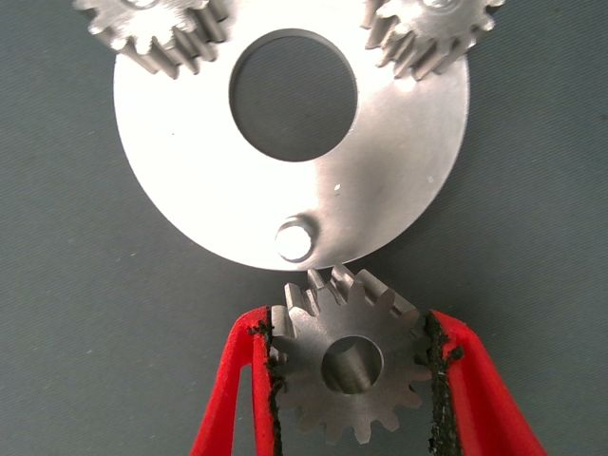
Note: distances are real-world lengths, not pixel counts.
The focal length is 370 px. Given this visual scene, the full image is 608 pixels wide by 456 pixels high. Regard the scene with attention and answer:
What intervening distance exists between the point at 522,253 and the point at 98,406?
196 mm

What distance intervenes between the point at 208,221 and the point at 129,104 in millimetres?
53

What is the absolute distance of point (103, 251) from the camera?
0.497 feet

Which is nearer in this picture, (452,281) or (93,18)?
(93,18)

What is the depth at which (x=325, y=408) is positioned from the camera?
0.086 m

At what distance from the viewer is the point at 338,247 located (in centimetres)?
14.9

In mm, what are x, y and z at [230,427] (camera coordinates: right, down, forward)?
(-14, 35, 66)

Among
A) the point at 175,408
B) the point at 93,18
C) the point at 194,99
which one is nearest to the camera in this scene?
the point at 93,18

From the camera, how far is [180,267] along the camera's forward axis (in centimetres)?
15.3

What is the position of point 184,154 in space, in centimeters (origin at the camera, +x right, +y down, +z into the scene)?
(-4.8, -3.0, 14.2)

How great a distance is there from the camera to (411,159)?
5.75 inches

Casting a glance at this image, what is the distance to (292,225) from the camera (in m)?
0.135

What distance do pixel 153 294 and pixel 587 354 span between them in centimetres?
19.2

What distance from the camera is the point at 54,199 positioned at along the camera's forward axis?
0.149 m

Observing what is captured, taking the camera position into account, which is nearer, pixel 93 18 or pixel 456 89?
pixel 93 18

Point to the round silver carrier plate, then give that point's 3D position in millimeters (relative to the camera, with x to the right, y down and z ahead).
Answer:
[210,181], at (-39, -19, 144)

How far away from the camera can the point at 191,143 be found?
0.466ft

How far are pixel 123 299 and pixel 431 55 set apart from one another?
0.151 meters
